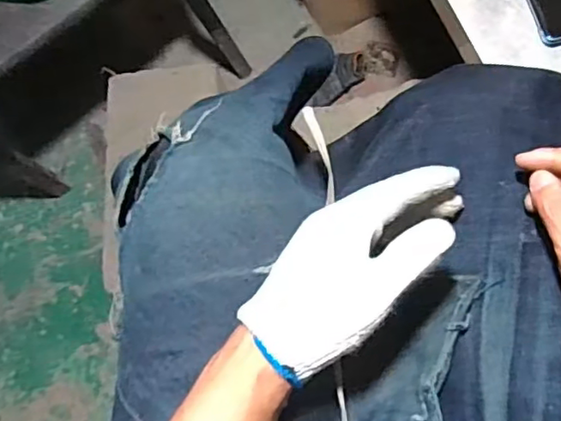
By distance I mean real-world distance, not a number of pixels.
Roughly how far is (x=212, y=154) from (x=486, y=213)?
0.648 ft

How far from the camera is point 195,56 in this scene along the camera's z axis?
130.7 cm

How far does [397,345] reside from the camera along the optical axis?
1.393 ft

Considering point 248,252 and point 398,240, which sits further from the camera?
point 248,252

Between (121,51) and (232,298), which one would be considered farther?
(121,51)

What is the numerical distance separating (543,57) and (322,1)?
686 millimetres

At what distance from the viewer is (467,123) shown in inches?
16.48

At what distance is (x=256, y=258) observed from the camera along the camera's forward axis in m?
0.41

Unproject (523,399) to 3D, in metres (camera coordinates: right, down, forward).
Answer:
(0.153, 0.119, 0.364)

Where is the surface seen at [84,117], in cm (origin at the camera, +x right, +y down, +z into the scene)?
(-39.0, -19.7, 127.5)

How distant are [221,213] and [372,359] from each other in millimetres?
148

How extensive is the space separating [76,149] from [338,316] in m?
1.03

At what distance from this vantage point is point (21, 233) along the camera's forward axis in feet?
4.15

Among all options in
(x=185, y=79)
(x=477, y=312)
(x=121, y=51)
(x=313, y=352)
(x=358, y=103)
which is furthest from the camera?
(x=121, y=51)

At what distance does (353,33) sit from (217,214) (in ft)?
2.86

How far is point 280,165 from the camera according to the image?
43.8 cm

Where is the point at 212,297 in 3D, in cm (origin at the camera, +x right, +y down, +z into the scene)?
(-4.0, 5.3, 40.0)

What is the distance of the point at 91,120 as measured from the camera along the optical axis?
4.175ft

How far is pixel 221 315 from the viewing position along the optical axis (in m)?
0.40

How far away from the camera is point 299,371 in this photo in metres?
0.34

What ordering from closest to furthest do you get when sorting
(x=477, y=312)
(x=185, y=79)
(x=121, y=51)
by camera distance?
(x=477, y=312) → (x=185, y=79) → (x=121, y=51)

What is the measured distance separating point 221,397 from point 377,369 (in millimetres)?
128

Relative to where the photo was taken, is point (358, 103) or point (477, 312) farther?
point (358, 103)
